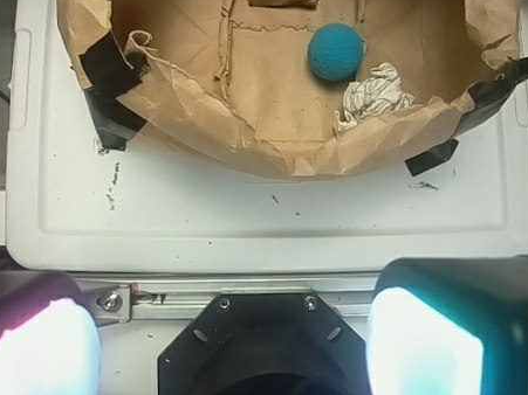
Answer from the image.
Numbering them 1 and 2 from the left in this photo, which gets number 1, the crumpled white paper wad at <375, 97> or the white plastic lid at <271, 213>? The white plastic lid.
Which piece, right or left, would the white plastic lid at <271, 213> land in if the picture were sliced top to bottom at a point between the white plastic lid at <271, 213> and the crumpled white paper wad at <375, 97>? Left.
